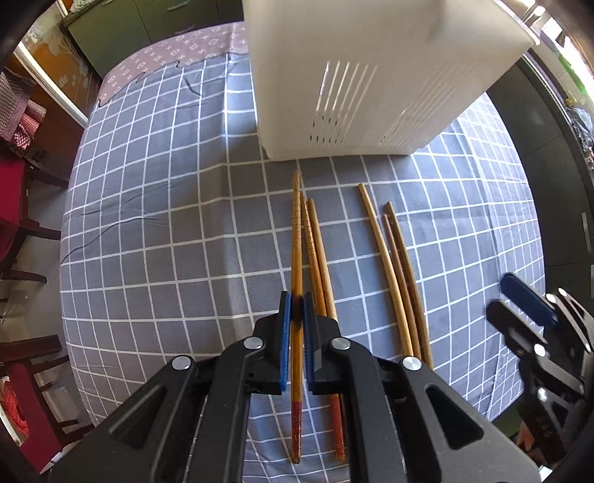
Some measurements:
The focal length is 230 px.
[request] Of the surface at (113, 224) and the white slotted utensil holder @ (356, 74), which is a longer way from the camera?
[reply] Comparing the white slotted utensil holder @ (356, 74) and the surface at (113, 224), the more distant object is the surface at (113, 224).
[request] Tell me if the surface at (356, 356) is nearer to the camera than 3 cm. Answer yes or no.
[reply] no
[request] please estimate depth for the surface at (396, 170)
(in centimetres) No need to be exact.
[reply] The camera sees the surface at (396, 170) at a depth of 17 cm.
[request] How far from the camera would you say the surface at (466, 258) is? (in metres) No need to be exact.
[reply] From the viewpoint of this photo, the surface at (466, 258) is 0.17 m away.
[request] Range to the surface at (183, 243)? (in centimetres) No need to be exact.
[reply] The surface at (183, 243) is at a depth of 15 cm.
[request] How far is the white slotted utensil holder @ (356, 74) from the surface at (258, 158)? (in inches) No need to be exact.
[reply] The straight-line distance between the white slotted utensil holder @ (356, 74) and the surface at (258, 158) is 4 in.
